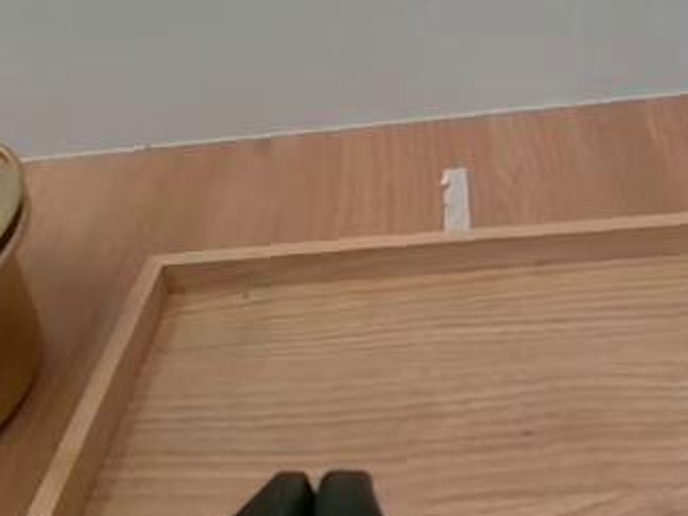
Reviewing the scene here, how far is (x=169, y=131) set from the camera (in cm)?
49.6

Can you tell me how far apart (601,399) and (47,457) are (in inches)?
7.83

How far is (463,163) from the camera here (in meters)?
0.429

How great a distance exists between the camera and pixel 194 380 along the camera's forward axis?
0.313 meters

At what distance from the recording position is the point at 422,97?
46.7cm

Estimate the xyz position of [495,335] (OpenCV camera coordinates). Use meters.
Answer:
(0.056, 0.029, 0.303)

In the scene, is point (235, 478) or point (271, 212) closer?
point (235, 478)

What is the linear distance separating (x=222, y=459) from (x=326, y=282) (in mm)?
96

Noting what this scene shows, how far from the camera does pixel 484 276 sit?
33.2 cm

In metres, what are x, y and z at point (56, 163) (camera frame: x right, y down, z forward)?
(-0.170, -0.056, 0.507)

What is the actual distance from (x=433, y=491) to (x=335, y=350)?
77mm

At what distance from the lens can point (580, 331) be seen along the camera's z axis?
29.7cm

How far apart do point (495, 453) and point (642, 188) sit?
0.593 ft

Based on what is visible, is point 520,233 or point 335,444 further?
point 520,233

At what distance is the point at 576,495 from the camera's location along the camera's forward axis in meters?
0.241

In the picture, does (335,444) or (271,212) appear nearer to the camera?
(335,444)

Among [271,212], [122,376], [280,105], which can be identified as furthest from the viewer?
[280,105]

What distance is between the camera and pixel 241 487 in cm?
26.7

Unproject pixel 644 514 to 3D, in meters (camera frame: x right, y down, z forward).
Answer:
(0.087, 0.075, 0.231)

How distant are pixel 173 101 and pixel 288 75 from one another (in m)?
0.069

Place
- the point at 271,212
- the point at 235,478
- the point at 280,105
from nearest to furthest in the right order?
the point at 235,478
the point at 271,212
the point at 280,105

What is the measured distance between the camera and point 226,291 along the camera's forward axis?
13.94 inches

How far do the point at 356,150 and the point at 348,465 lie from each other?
0.757 ft
